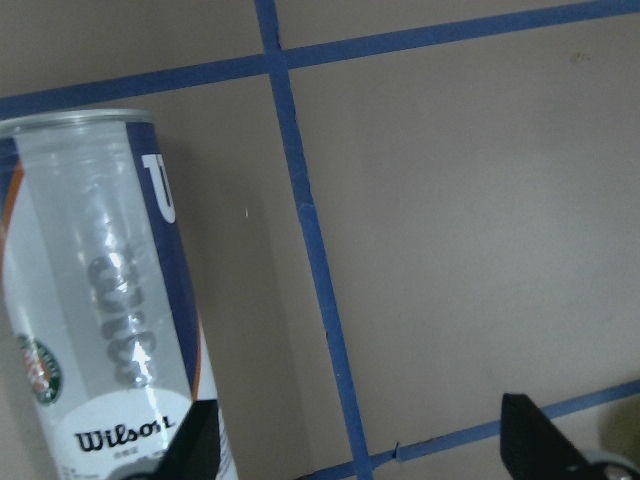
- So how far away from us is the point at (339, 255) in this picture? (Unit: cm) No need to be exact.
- About 26 cm
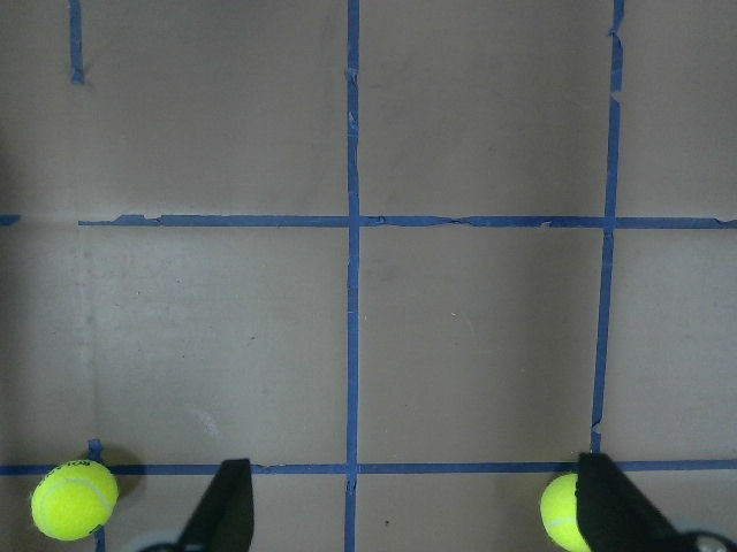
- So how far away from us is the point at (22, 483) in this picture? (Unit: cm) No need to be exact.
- About 51 cm
